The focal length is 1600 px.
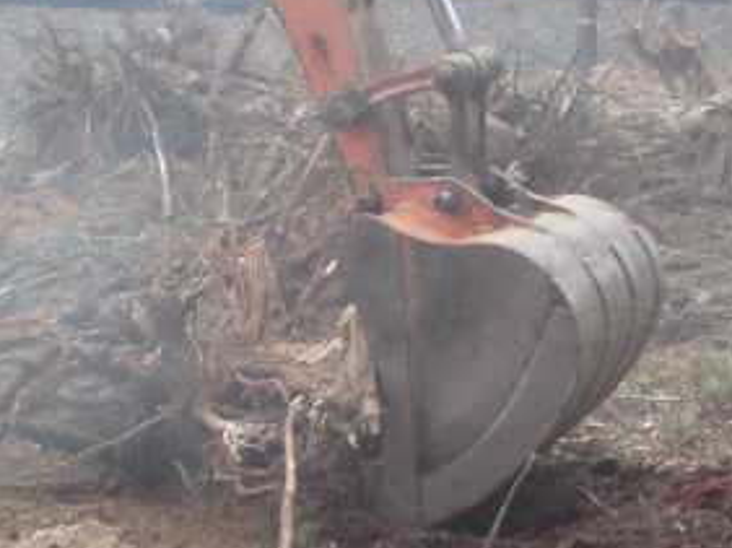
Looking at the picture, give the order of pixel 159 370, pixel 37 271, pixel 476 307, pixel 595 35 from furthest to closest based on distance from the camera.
pixel 595 35 → pixel 37 271 → pixel 159 370 → pixel 476 307

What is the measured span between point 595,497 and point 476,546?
1.67 feet

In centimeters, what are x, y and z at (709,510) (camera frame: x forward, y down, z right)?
(470, 70, 102)

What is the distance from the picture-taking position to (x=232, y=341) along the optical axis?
596 cm

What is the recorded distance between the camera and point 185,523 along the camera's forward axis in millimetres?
5481

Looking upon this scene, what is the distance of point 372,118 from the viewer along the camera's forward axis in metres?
5.09

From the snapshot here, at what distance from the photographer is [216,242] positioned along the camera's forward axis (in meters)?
6.44

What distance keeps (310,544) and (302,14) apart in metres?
1.70

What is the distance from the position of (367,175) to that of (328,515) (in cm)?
110

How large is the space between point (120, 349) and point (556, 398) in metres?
2.13

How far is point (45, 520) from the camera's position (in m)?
5.49

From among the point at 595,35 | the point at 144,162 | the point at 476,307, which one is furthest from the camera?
the point at 595,35

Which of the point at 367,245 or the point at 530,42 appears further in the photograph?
the point at 530,42

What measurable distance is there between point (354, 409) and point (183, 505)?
0.91 meters

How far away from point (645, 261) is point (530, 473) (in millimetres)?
800

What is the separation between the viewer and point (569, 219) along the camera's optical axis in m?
4.89

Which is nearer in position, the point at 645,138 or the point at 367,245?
the point at 367,245

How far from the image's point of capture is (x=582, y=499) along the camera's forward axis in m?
5.05

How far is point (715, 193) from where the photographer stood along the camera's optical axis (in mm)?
10846

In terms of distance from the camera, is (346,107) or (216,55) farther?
(216,55)

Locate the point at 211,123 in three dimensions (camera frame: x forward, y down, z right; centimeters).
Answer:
(1175, -109, -112)

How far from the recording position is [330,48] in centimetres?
520

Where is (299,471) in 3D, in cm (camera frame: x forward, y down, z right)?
(528, 65, -22)
